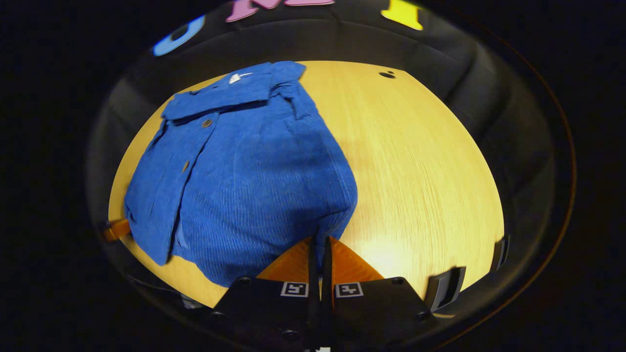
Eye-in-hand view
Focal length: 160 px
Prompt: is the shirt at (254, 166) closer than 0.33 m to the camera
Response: Yes

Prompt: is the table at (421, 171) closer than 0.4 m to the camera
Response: Yes

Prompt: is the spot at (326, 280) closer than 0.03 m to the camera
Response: No

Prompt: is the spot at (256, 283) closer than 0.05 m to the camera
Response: No

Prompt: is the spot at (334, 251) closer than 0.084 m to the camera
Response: No

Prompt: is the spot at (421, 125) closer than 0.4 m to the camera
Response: Yes

